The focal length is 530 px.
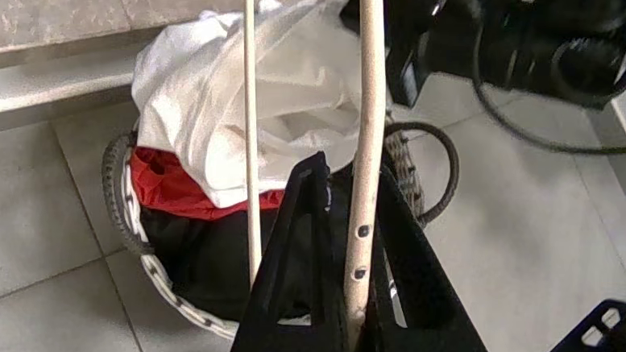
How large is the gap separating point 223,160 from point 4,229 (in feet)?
1.522

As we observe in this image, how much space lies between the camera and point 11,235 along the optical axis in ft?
2.545

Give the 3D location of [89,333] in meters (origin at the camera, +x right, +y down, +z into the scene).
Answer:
(-0.347, 0.244, 0.791)

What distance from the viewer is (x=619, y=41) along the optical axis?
1.114ft

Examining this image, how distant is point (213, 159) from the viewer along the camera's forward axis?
515 millimetres

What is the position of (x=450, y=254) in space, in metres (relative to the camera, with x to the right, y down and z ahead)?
(0.312, 0.180, 1.206)

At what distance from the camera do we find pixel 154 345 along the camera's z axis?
0.834 meters

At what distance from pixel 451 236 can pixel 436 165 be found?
17.6 centimetres

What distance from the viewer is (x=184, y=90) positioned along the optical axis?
0.495 meters

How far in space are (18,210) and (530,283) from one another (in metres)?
1.119

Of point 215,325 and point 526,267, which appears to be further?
point 526,267

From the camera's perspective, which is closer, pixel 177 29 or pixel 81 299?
pixel 177 29

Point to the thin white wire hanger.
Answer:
(374, 57)

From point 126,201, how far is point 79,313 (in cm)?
33.8

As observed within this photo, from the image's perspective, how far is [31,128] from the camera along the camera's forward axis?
0.830 metres

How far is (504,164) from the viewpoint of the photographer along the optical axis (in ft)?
4.516

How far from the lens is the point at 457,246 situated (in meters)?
1.218

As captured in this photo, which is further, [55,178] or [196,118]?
[55,178]
